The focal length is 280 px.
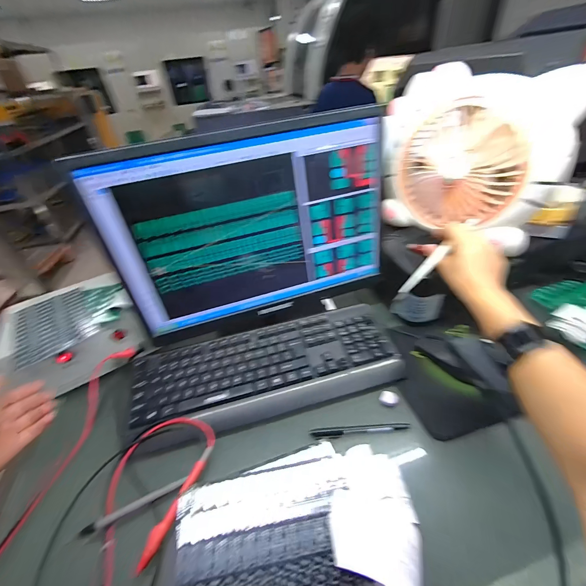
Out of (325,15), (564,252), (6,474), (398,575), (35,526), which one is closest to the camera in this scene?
(398,575)

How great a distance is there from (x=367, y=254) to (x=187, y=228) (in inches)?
12.15

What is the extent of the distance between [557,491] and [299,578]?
0.825ft

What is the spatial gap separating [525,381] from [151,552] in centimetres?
44.1

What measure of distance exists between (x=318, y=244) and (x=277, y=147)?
6.35 inches

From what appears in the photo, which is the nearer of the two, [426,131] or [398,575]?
[398,575]

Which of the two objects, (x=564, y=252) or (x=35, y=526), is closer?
(x=35, y=526)

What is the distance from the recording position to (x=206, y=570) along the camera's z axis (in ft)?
0.79

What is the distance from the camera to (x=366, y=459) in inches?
12.91

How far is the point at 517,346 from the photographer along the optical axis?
0.31m

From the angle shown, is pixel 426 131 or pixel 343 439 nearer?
pixel 343 439

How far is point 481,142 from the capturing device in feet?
1.36

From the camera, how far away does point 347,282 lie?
53.1 cm

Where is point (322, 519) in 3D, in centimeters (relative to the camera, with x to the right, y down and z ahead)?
(2.8, 21.1, 26.3)

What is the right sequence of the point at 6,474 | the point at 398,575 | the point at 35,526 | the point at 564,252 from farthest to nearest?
the point at 564,252
the point at 6,474
the point at 35,526
the point at 398,575

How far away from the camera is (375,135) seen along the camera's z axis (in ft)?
1.37

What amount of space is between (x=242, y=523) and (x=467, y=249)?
43.8 centimetres

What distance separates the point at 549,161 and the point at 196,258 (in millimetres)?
523

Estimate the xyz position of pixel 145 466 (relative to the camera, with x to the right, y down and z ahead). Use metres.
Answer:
(-0.201, 0.236, 0.383)

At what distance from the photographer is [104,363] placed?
0.49m

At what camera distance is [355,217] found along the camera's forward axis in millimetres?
475

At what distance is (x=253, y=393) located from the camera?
0.42 metres

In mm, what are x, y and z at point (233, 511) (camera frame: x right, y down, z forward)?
(-62, 230, 297)
